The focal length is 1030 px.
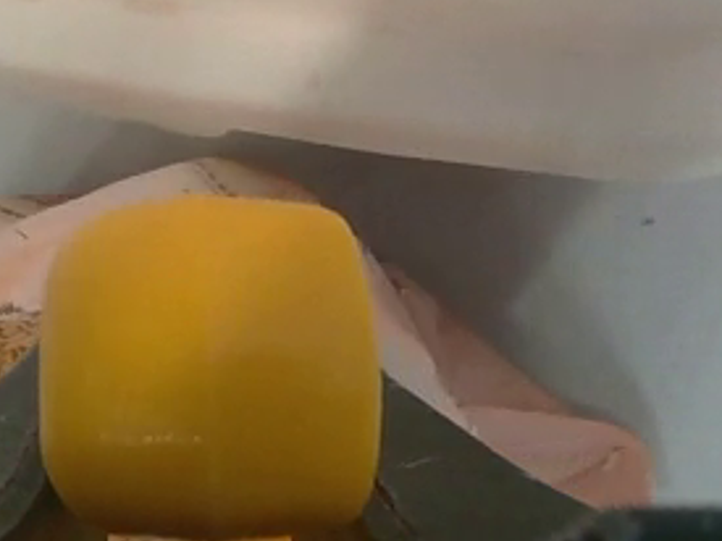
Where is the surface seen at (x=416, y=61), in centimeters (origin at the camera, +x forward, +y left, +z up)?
(21.6, -1.1, 4.4)

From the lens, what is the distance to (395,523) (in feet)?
0.240

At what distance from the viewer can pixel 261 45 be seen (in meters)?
0.227

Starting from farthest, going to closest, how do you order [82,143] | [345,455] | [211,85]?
[82,143] > [211,85] > [345,455]

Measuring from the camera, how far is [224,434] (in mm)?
75

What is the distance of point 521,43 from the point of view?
0.681ft

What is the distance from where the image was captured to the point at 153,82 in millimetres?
236

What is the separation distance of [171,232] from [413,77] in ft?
0.469

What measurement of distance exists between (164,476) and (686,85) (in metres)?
0.157

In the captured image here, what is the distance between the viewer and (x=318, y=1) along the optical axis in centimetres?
21.4

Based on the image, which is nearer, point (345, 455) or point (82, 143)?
point (345, 455)

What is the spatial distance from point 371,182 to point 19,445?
251 millimetres

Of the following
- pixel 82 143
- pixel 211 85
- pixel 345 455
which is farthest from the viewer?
pixel 82 143

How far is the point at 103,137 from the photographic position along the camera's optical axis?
14.33 inches

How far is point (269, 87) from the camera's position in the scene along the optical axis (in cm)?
22.6

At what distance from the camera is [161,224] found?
3.19 inches

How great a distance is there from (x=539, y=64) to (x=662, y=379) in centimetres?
12.6

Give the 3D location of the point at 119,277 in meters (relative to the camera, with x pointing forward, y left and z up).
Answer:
(0.079, 0.019, -0.001)

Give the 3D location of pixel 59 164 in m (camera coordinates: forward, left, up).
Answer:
(0.367, 0.111, 0.039)

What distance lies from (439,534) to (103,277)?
3.1 cm

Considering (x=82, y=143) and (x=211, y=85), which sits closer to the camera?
(x=211, y=85)

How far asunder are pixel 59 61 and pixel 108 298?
7.20 inches
